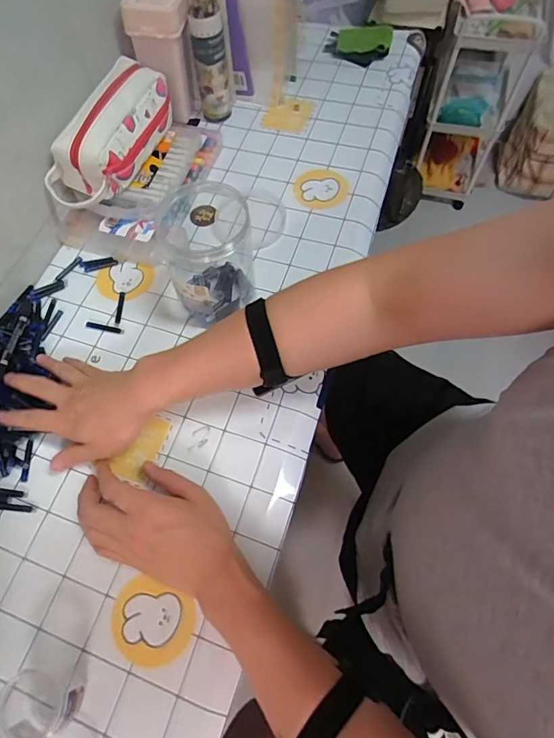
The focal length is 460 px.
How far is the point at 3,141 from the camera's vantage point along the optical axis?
1.658 ft

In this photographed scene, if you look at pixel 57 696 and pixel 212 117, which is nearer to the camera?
pixel 57 696

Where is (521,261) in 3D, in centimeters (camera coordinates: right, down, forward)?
(15.5, -7.1, 30.7)

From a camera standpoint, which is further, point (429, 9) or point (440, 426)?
point (429, 9)

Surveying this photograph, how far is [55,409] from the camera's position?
18.84 inches

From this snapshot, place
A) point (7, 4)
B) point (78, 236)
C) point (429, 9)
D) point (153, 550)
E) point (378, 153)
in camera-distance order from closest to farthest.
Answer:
point (153, 550)
point (7, 4)
point (78, 236)
point (378, 153)
point (429, 9)

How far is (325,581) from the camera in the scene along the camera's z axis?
110.7cm

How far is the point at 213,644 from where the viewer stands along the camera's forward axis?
1.400 ft

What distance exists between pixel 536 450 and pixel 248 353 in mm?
229

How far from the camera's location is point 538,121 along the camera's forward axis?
1.581m

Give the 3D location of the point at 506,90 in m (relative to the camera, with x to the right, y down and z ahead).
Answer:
(0.769, -0.958, 1.592)

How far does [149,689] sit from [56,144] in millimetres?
609

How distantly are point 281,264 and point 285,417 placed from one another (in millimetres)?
220

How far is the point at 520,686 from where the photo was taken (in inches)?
11.11

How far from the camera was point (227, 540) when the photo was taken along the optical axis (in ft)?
1.383

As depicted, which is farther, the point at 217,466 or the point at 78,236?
the point at 78,236

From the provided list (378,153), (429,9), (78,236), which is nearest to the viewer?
(78,236)

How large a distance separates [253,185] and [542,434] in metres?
0.541

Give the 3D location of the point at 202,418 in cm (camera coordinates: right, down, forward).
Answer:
(-8.9, 5.5, 52.4)

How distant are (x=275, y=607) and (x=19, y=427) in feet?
1.056

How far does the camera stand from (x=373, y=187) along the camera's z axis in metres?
0.691

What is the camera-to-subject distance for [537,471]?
11.87 inches

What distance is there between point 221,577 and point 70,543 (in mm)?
178
